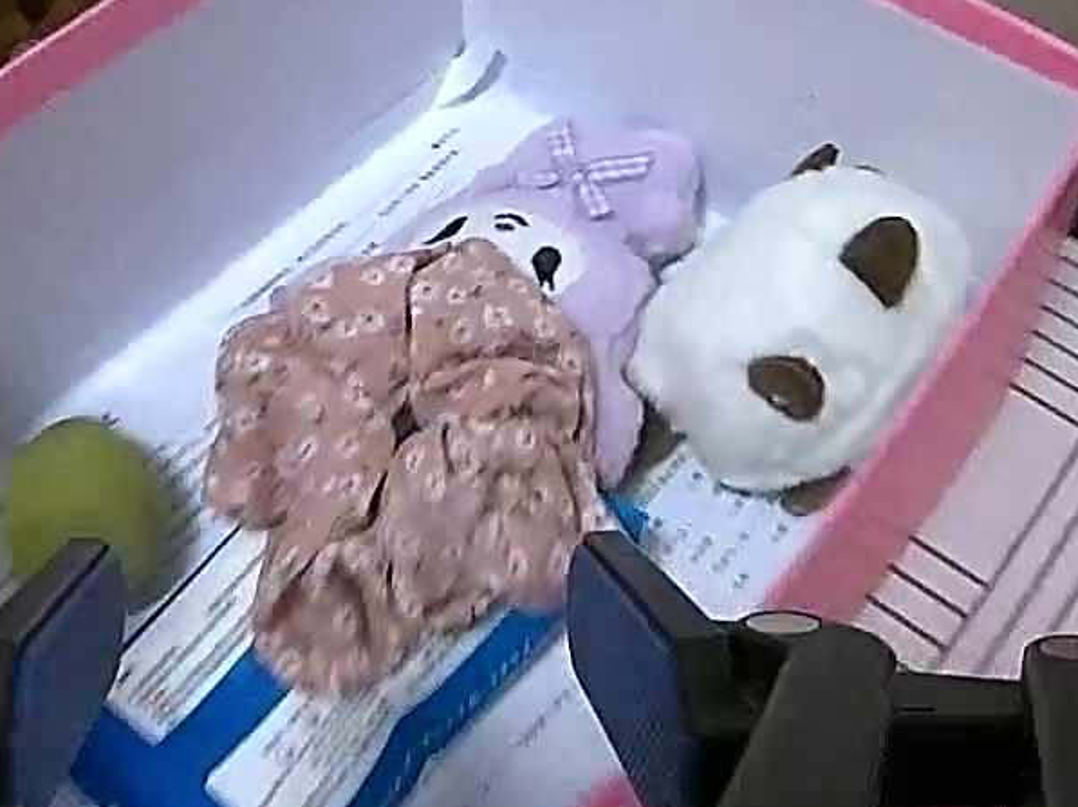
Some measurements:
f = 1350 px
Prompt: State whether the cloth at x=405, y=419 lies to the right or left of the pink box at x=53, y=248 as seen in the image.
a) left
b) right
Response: b

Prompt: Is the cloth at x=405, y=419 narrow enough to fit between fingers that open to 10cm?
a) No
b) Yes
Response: b

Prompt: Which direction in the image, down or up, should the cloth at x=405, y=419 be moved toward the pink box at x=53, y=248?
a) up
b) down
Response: a

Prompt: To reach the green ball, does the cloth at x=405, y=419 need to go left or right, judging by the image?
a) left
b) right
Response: a

